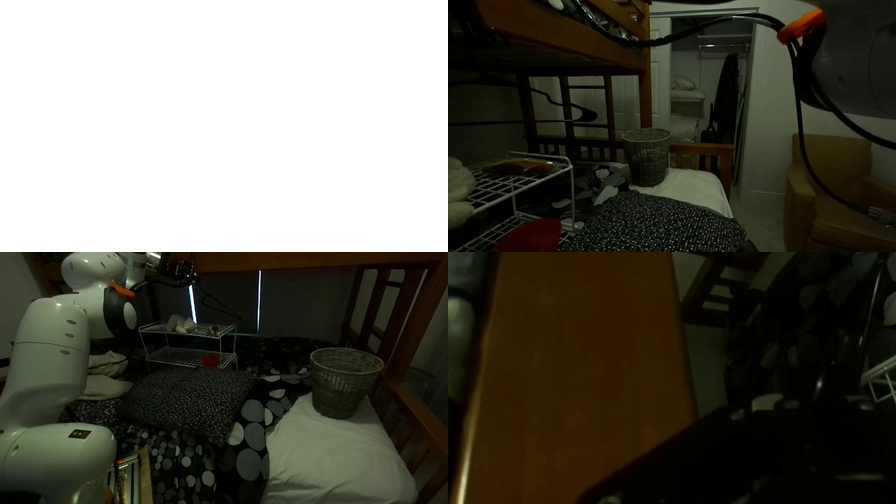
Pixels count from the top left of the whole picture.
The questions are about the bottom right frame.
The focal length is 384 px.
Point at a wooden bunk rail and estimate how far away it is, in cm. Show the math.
Location: (587, 342)
Endpoints: (484, 334), (690, 374)
Size in pixels = √((690 - 484)² + (374 - 334)²) = 210 px
True size ≈ 8.9 cm
Depth = focal length · true size / size in pixels = 384 · 8.9 / 210 = 16.3 cm
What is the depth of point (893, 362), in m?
0.428
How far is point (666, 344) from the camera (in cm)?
19.3
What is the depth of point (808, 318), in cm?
103.3
